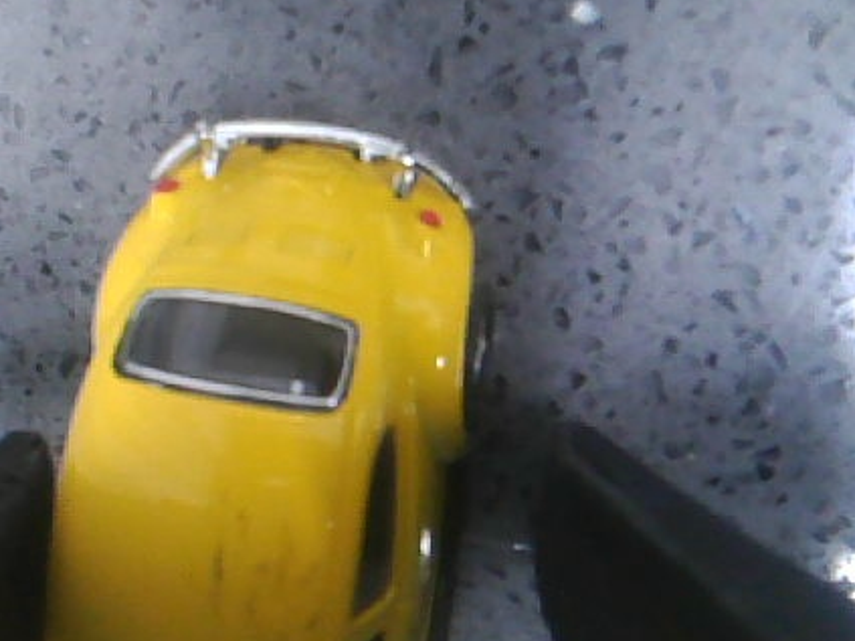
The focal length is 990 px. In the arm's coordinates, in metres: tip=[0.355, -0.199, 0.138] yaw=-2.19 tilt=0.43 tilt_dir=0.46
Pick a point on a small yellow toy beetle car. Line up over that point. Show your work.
Small yellow toy beetle car: pixel (269, 425)
Where the gripper would land: (287, 548)
Gap right in the image: about 0.002 m
Gap up in the image: about 0.019 m
Image right, in the arm's axes = (cos(yaw), sin(yaw)) = (cos(-2.19), sin(-2.19)) = (-0.580, -0.814)
Image up, in the arm's axes = (-sin(yaw), cos(yaw)) = (0.814, -0.580)
Move = gap right * image right + gap up * image up = 0.002 * (-0.580, -0.814) + 0.019 * (0.814, -0.580) = (0.014, -0.013) m
Target = tip + move = (0.355, -0.199) + (0.014, -0.013) = (0.369, -0.212) m
Distance to move = sqrt(0.014^2 + (-0.013)^2) = 0.019 m
Lined up before the move (within 0.02 m)? 0.019 < 0.02, so yes
